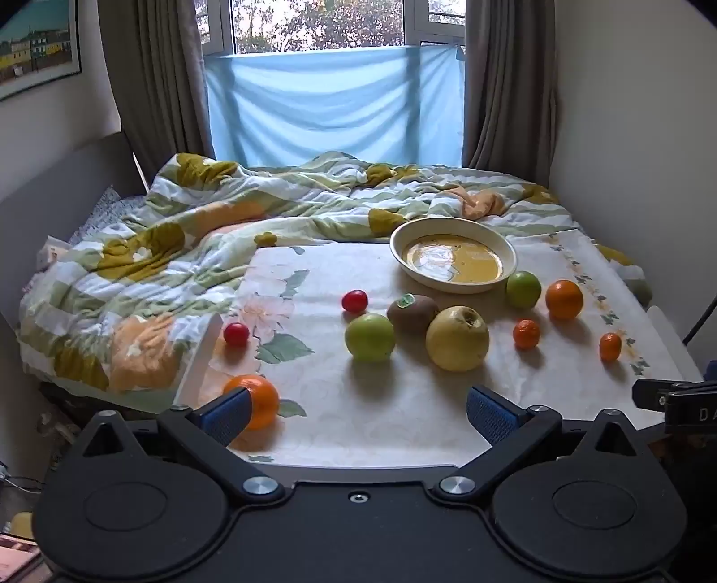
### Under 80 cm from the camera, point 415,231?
yes

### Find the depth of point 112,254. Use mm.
809 mm

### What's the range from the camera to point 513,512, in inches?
1.9 in

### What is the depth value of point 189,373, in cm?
31.9 cm

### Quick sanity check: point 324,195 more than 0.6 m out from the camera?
yes

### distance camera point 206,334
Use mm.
363 mm

